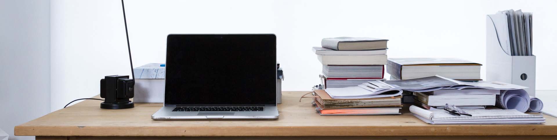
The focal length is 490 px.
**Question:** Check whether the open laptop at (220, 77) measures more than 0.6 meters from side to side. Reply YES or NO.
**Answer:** NO

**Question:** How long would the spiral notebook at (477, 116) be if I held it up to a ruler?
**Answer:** 0.37 meters

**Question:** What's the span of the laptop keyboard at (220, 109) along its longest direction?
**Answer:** 0.28 meters

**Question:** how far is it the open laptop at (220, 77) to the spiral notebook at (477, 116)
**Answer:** 0.77 meters

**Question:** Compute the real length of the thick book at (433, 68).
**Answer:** 0.30 meters

